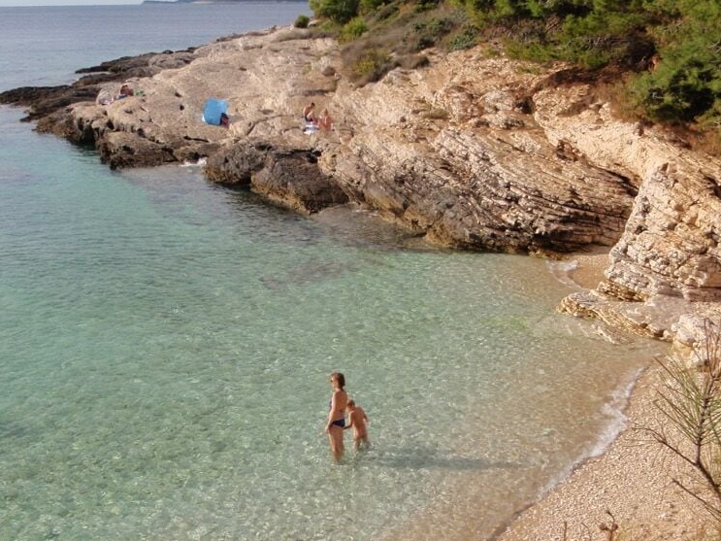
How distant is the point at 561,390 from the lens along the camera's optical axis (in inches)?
615

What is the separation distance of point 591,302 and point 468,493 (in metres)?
8.07

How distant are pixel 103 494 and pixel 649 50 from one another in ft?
69.0

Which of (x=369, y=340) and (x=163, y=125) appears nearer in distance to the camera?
(x=369, y=340)

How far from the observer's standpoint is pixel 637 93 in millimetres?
22194

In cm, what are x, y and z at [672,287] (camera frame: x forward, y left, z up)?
(1949, -710, -39)

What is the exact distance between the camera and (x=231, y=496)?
1216cm

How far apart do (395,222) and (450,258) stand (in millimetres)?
3750

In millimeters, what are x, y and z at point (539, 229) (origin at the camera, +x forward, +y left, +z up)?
(23541, -4949, 1123)

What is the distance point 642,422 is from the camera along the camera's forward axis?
14513 millimetres

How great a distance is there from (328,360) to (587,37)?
14829 mm

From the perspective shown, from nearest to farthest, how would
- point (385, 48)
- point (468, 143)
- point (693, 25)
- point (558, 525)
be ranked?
point (558, 525), point (693, 25), point (468, 143), point (385, 48)

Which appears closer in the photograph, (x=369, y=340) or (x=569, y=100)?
(x=369, y=340)

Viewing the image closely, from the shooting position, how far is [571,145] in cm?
2497

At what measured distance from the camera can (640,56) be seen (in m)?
26.0

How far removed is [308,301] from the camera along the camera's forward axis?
20.0 meters

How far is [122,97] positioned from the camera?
4363 cm

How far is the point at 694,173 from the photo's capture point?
2057 cm

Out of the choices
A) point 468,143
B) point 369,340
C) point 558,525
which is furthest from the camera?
point 468,143

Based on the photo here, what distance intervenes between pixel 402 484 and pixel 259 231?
580 inches

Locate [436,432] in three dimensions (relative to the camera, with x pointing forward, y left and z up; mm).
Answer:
(14081, -1283, -2771)

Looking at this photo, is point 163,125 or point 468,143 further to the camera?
point 163,125

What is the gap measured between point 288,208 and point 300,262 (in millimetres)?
6369
